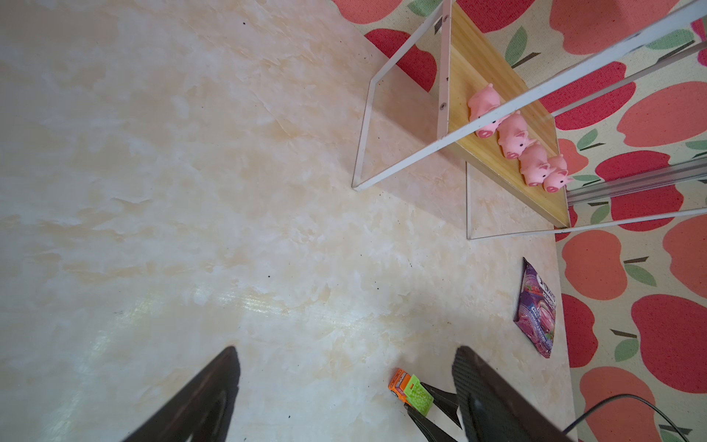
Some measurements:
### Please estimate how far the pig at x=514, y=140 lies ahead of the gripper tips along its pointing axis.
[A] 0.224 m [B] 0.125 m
A

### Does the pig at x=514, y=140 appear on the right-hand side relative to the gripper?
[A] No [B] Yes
B

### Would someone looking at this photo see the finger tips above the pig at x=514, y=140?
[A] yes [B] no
B

